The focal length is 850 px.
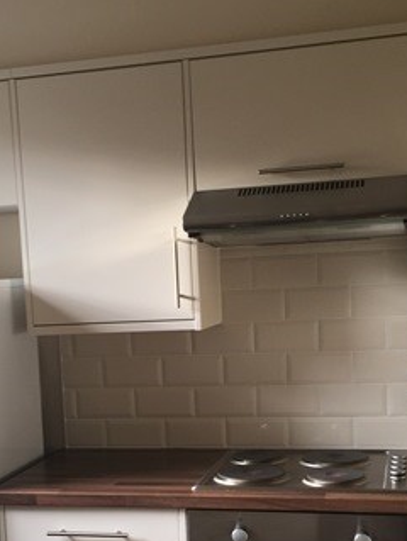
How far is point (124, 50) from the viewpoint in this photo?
9.11ft

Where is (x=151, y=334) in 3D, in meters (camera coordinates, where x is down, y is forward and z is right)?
(0.22, 2.86, -0.17)

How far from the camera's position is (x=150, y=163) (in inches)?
101

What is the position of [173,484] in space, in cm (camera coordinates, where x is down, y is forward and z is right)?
(60, 233, -8)

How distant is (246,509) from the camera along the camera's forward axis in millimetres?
2200

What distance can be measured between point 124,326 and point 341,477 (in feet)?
2.59

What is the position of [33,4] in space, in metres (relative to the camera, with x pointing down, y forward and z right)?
(-0.85, 2.84, -0.55)

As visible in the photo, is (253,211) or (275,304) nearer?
(253,211)

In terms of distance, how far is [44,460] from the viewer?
2.76 m

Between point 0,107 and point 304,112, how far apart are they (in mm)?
923

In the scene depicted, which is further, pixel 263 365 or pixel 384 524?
pixel 263 365

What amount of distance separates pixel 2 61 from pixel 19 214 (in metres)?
0.53

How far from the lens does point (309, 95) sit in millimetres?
2486

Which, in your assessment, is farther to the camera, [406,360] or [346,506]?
[406,360]

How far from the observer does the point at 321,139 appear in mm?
2475

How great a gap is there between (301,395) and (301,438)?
0.14m

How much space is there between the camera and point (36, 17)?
2.83 meters

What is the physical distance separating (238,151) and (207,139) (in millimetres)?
96

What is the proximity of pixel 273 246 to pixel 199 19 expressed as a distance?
73 cm

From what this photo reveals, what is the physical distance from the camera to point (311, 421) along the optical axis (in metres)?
2.73

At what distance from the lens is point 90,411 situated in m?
2.90
